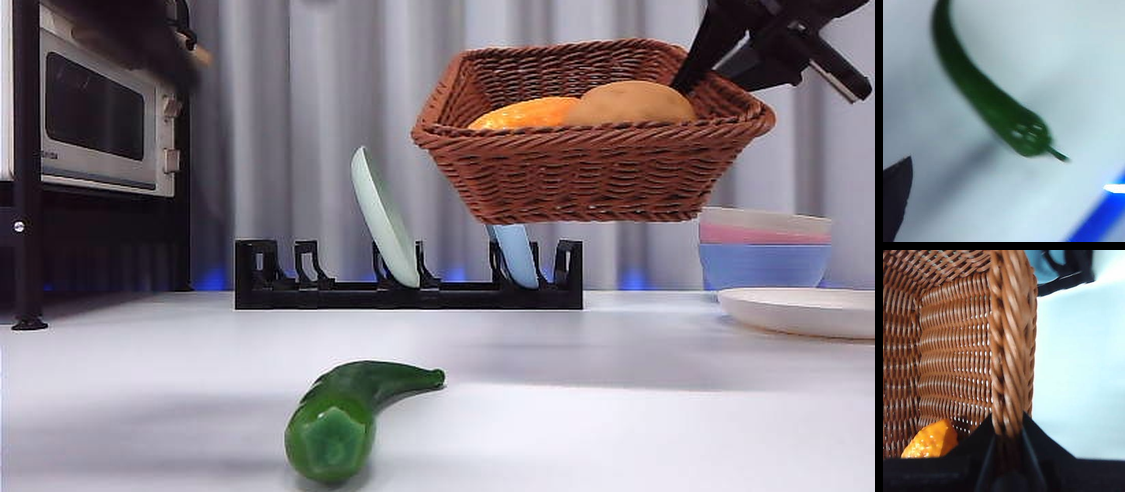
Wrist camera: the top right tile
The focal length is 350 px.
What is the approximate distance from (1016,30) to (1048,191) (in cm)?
13.4

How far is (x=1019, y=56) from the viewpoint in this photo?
0.954 ft

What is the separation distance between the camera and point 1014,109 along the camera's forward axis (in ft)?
0.80

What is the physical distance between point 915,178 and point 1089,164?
137mm

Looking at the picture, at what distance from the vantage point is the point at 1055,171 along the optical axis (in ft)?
0.93

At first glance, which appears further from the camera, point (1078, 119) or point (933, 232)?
point (1078, 119)

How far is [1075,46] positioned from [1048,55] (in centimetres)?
2.6

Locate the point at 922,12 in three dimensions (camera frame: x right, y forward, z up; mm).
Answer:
(-65, 287, 88)

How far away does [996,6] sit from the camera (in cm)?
29.2

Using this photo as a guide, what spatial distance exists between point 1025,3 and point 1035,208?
170mm

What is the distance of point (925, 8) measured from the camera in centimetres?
28.8

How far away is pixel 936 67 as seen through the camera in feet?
0.93

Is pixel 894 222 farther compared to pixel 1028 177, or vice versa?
pixel 1028 177

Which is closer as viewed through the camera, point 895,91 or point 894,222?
point 894,222

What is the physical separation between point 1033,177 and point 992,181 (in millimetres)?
32

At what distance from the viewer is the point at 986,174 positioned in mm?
278

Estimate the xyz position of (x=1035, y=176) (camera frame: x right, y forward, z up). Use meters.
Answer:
(0.025, 0.281, -0.044)

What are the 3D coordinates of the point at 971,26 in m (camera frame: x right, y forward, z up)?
(-0.026, 0.288, 0.077)

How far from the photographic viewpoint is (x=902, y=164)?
0.13m

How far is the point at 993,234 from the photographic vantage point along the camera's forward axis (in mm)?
273

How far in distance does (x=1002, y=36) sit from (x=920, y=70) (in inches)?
2.80
